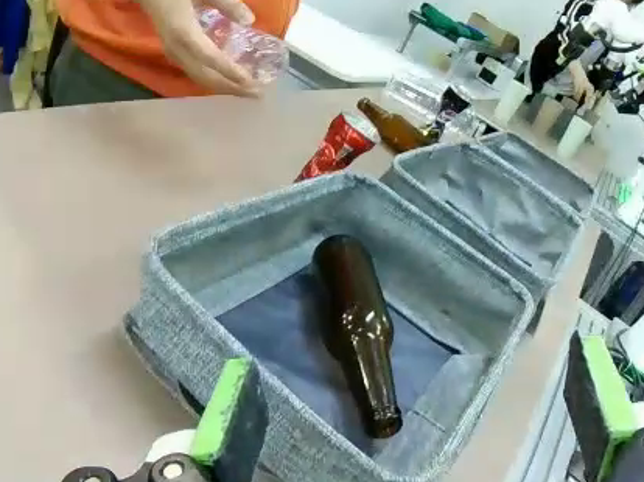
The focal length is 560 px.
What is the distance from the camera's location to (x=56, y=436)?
0.29 m

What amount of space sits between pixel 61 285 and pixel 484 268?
1.193 feet

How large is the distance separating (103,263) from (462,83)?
7.403 feet

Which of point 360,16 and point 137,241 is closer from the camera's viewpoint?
point 137,241

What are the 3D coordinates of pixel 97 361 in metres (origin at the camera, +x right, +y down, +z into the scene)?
(-0.150, 0.082, 0.353)

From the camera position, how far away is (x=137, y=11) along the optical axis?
2.343ft

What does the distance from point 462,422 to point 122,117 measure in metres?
0.52

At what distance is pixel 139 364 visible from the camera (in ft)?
1.21

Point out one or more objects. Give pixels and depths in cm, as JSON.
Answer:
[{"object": "Bottle basket", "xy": [175, 325], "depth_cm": 31.4}]

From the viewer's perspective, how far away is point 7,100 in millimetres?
2268

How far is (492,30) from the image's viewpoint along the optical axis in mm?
2580

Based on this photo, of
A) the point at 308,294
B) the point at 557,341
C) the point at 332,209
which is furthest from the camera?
the point at 557,341

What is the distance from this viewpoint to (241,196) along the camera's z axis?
0.61 metres

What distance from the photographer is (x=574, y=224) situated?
0.75m

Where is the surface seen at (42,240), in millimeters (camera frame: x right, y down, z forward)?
(-224, 1, 416)

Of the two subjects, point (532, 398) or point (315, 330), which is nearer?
point (315, 330)

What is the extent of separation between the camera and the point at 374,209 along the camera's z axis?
547mm

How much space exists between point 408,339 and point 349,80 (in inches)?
36.62
